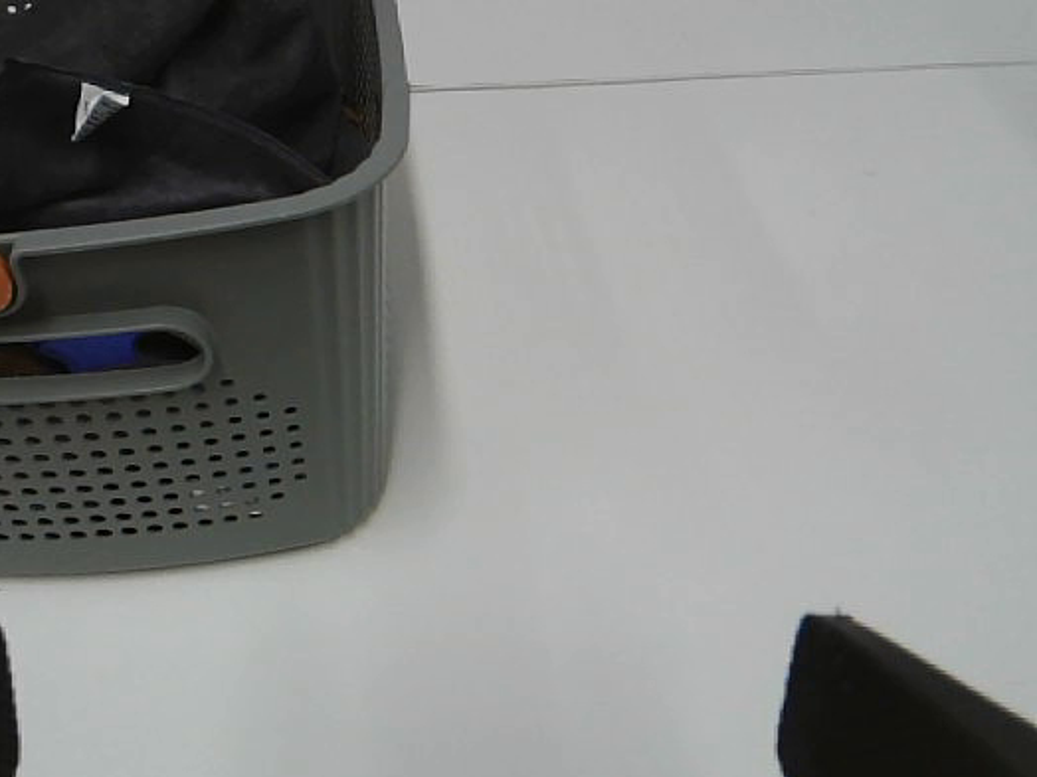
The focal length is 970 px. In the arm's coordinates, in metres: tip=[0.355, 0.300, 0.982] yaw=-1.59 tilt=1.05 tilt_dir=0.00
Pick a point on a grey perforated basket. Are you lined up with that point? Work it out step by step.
Grey perforated basket: pixel (109, 465)
Going straight down, the gripper lands: below the image
Gap right in the image ≈ -0.107 m
Gap up in the image ≈ 0.169 m
Image right, in the arm's axes = (cos(yaw), sin(yaw)) = (cos(-1.59), sin(-1.59)) = (-0.019, -1.000)
Image up, in the arm's axes = (-sin(yaw), cos(yaw)) = (1.000, -0.019)
Move = gap right × image right + gap up × image up = -0.107 × (-0.019, -1.000) + 0.169 × (1.000, -0.019) = (0.171, 0.104) m
Target = tip + move = (0.355, 0.300) + (0.171, 0.104) = (0.526, 0.404) m
Distance to move = √(0.171² + 0.104²) = 0.200 m
Lined up (within 0.02 m)? 0.200 ≥ 0.02, so no
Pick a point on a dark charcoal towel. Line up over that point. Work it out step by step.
Dark charcoal towel: pixel (149, 109)
Going straight down, the gripper lands: below the image
Gap right in the image ≈ -0.119 m
Gap up in the image ≈ 0.364 m
Image right, in the arm's axes = (cos(yaw), sin(yaw)) = (cos(-1.59), sin(-1.59)) = (-0.019, -1.000)
Image up, in the arm's axes = (-sin(yaw), cos(yaw)) = (1.000, -0.019)
Move = gap right × image right + gap up × image up = -0.119 × (-0.019, -1.000) + 0.364 × (1.000, -0.019) = (0.366, 0.112) m
Target = tip + move = (0.355, 0.300) + (0.366, 0.112) = (0.721, 0.412) m
Distance to move = √(0.366² + 0.112²) = 0.383 m
Lined up to begin with (within 0.02 m)? 0.383 ≥ 0.02, so no
